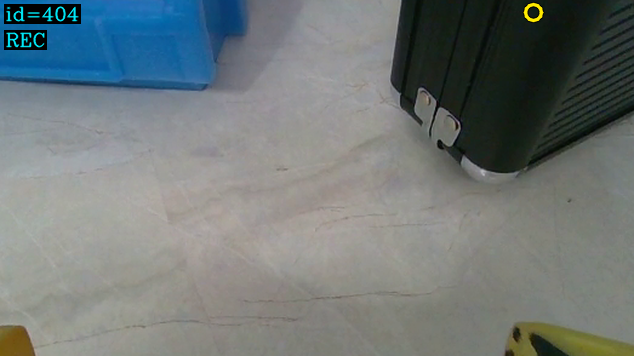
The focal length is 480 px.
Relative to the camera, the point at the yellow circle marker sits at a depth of 12 centimeters.
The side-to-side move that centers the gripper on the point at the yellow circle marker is 7 centimeters right.
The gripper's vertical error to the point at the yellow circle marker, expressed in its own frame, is 6 centimeters up.
